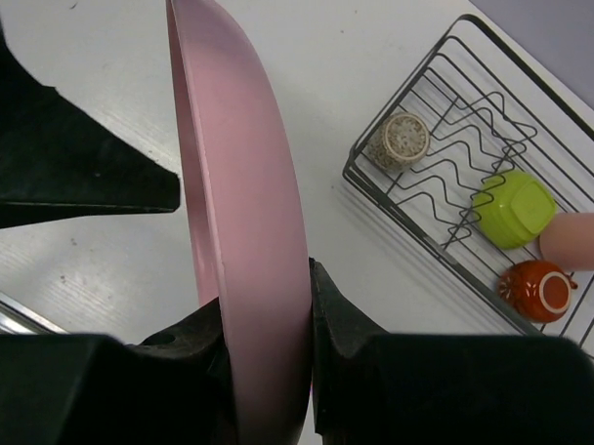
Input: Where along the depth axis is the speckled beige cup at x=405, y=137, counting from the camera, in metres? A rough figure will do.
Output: About 0.47 metres
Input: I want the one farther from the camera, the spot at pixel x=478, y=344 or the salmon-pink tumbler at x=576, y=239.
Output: The salmon-pink tumbler at x=576, y=239
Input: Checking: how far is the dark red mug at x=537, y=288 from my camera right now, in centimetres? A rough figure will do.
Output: About 47 centimetres
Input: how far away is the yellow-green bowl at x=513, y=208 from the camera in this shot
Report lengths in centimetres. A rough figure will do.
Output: About 49 centimetres
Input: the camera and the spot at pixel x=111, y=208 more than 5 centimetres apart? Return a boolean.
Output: True
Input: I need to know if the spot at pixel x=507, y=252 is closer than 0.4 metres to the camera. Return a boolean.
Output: False
